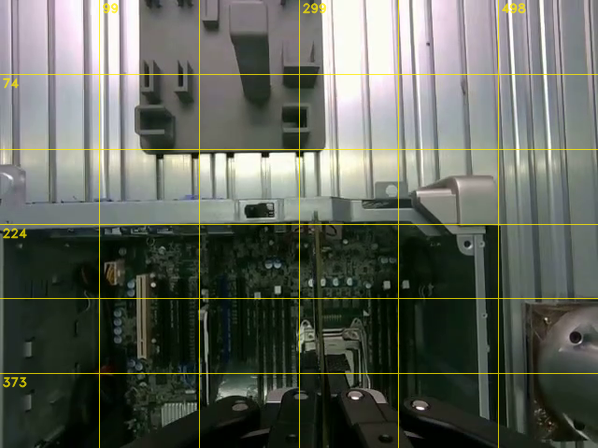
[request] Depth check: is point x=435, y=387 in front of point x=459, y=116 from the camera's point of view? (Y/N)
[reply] Y
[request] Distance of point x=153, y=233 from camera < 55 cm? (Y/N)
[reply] Y
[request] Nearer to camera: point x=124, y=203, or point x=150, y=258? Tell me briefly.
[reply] Looks like point x=124, y=203.
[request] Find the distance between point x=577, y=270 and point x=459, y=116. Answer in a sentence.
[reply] I'd say 24 cm.
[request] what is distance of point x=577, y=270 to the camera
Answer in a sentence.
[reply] I'd estimate 44 cm.
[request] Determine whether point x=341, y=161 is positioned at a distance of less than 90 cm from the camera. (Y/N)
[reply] Y
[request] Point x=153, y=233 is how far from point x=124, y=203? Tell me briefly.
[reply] Just about 7 cm.
